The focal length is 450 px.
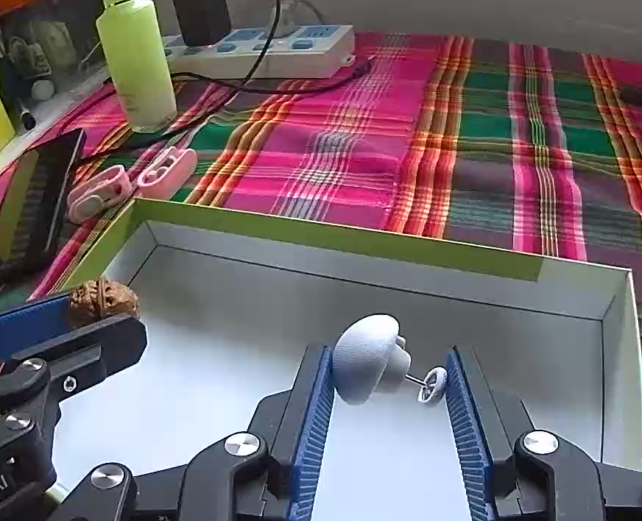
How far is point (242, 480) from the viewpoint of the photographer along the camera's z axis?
73 millimetres

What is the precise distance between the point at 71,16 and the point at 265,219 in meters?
0.484

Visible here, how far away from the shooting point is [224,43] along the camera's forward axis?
407 mm

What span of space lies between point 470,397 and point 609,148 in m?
0.261

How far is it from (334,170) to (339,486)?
18.7cm

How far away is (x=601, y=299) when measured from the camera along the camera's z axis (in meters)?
0.163

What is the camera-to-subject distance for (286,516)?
0.066 m

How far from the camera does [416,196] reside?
0.823 feet

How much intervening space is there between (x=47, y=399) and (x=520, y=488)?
11.5cm

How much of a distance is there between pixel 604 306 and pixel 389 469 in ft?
0.368

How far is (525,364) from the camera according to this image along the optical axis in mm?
168

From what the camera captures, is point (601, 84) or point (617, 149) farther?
point (601, 84)

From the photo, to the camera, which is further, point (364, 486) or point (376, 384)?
point (364, 486)

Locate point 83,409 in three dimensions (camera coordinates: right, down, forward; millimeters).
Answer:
(-115, 70, 186)

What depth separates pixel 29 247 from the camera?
26.5cm

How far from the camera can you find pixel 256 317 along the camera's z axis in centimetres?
20.8

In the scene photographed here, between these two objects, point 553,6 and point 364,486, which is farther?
point 553,6

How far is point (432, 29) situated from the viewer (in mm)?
485

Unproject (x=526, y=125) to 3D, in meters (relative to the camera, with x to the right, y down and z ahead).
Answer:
(0.144, -0.096, 0.287)

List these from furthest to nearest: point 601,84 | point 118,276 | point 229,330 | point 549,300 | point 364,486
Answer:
point 601,84 → point 118,276 → point 229,330 → point 549,300 → point 364,486

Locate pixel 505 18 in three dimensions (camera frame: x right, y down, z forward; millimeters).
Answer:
(208, -284, 443)

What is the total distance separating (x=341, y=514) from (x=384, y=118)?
0.259m

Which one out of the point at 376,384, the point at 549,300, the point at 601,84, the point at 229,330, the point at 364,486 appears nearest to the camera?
the point at 376,384
